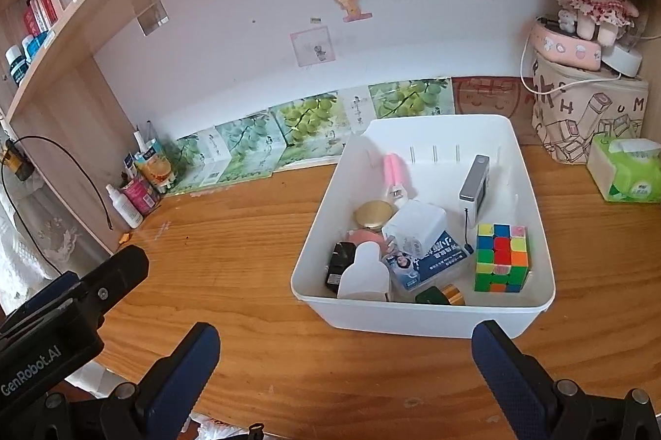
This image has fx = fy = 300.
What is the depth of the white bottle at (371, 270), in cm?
33.5
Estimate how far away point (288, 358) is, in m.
0.33
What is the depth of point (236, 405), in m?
0.30
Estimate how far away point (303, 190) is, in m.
0.53
